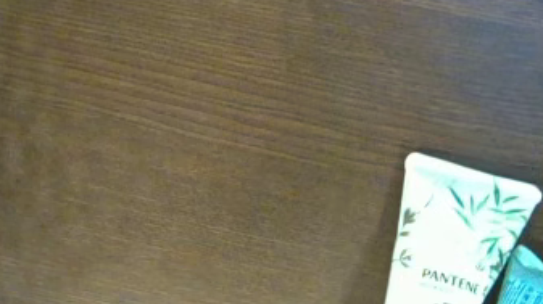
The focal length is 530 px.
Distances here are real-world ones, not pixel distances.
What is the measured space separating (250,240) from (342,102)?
104 millimetres

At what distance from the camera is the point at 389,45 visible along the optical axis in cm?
33.1

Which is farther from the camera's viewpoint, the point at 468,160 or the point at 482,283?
the point at 468,160

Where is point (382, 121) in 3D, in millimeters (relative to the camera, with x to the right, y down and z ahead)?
(68, -19, 332)

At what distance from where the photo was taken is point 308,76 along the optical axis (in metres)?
0.33

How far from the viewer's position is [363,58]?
33.1 centimetres

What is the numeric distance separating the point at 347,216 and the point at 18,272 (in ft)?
0.72

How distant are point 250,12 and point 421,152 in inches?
5.39

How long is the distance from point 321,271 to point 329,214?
0.04m

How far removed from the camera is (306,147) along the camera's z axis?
332 mm

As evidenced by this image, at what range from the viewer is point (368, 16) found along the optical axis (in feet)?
1.08

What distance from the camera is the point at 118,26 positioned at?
0.33 metres

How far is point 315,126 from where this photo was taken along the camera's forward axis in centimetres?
33.2

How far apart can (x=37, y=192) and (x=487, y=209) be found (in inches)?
10.87

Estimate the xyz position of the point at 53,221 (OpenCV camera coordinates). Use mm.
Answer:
(-143, 46, 331)

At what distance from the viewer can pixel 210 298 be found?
0.33m

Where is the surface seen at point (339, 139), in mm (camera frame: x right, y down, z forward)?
(41, -8, 332)

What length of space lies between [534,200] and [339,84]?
0.428 feet

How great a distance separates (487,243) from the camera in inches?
11.81

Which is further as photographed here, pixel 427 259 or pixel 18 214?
pixel 18 214
